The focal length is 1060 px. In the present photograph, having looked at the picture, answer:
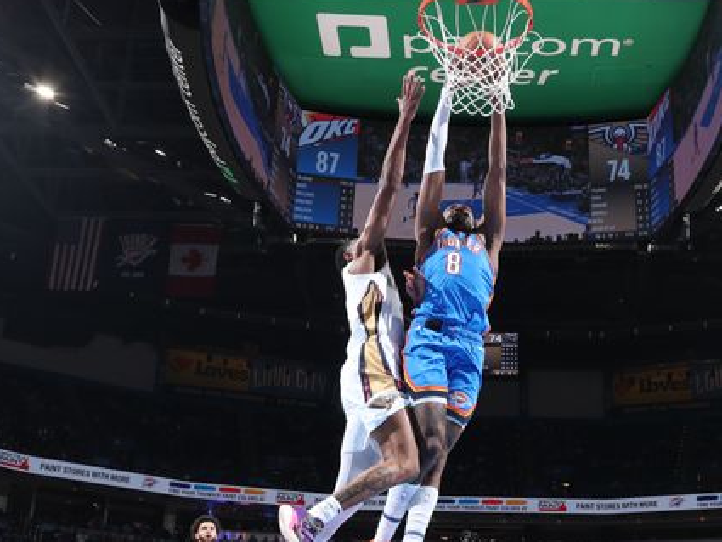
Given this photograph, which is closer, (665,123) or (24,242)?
(665,123)

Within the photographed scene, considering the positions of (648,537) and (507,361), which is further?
(648,537)

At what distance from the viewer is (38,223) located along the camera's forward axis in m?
32.2

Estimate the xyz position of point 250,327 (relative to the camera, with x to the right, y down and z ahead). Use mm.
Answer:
(-3960, 2051, 39222)

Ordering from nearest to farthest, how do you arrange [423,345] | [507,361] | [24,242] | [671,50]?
[423,345], [671,50], [507,361], [24,242]

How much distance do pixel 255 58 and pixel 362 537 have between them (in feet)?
94.7

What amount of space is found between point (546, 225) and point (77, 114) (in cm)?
1409

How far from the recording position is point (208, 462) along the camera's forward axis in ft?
123

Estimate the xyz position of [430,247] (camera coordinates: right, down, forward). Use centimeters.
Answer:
(39, -13, 598)

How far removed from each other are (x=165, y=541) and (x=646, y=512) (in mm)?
16088

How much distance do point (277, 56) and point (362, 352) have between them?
638 centimetres

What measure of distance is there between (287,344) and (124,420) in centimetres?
645

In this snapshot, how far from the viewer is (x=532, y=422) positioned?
39.5 metres

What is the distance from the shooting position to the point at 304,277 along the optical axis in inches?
1264

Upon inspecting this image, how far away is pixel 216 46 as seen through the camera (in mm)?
10090

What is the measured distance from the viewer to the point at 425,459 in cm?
555

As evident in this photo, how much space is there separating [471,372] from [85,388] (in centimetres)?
3345

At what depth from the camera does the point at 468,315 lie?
5.72m

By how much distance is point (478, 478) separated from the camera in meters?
37.6

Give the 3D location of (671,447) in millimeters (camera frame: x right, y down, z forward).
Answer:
(11428, 6501, 38013)

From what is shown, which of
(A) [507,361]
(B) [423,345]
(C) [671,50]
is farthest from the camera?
(A) [507,361]

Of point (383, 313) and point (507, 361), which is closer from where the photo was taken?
point (383, 313)

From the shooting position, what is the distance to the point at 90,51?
22.2 metres
